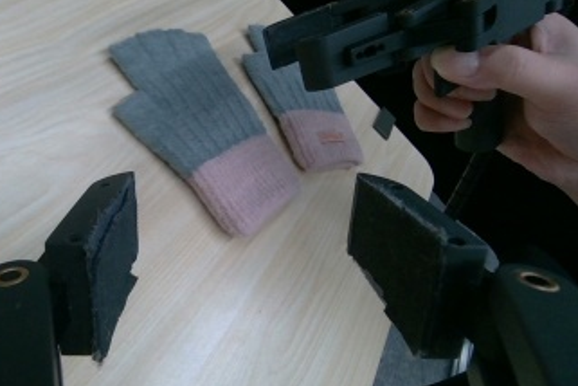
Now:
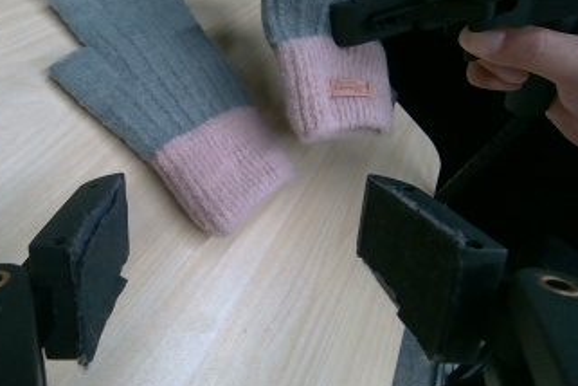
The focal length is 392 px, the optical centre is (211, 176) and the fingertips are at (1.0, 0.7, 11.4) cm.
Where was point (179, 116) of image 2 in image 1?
[209, 144]
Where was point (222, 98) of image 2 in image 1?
[242, 128]
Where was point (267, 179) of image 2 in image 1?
[278, 193]
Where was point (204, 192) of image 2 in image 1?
[229, 203]
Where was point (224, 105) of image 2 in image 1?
[244, 134]
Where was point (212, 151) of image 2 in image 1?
[235, 171]
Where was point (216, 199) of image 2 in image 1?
[238, 208]
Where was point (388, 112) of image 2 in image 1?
[358, 149]
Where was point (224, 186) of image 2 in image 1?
[244, 199]
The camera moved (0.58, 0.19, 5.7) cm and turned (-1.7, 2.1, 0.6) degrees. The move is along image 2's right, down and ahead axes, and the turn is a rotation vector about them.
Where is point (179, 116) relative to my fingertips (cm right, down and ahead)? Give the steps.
Match in image 1: (209, 144)
Lens distortion: small
Corrected for the turn = (209, 144) rotated by (1.7, -2.1, -0.6) degrees = (194, 132)
Parallax in y = 132 - 116 = 16 px
Pixels from centre = 132 - 176 = -44 px
Depth = (focal length · move down - pixels from centre · move ahead) / parallax = (392 · 0.19 - (-44) · 5.7) / 16 = (74.48 - (-250.8)) / 16 = 325.28 / 16 = 20.3 cm
Right of the camera = (x - centre x) · depth / focal length = (179 - 211) · 20.3 / 392 = -1.7 cm
Down from the camera = (y - centre y) · depth / focal length = (116 - 176) · 20.3 / 392 = -3.1 cm
Offset = (right, down, depth) - fingertips = (-1.7, -3.1, 20.3) - (1.0, 0.7, 11.4) = (-2.7, -3.8, 8.9) cm
Is that point where the fingertips would close? no
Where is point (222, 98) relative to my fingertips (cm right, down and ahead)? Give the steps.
Match in image 1: (242, 128)
Lens distortion: small
Corrected for the turn = (242, 128) rotated by (1.7, -2.1, -0.6) degrees = (227, 116)
Parallax in y = 116 - 98 = 18 px
Pixels from centre = 116 - 176 = -60 px
Depth = (focal length · move down - pixels from centre · move ahead) / parallax = (392 · 0.19 - (-60) · 5.7) / 18 = (74.48 - (-342)) / 18 = 416.48 / 18 = 23.1 cm
Right of the camera = (x - centre x) · depth / focal length = (222 - 211) · 23.1 / 392 = 0.6 cm
Down from the camera = (y - centre y) · depth / focal length = (98 - 176) · 23.1 / 392 = -4.6 cm
Offset = (right, down, depth) - fingertips = (0.6, -4.6, 23.1) - (1.0, 0.7, 11.4) = (-0.4, -5.3, 11.7) cm
Is that point where the fingertips would close? no
